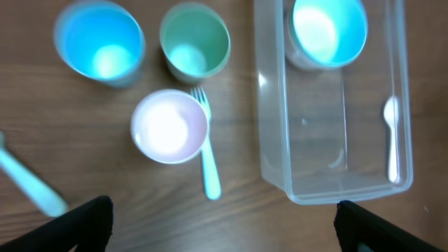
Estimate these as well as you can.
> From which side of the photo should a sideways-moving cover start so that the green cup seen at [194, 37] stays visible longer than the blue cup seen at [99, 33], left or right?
Left
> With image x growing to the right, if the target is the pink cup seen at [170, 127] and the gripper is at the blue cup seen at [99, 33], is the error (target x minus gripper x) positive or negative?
Positive
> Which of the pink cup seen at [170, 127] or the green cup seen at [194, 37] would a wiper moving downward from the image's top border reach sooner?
The green cup
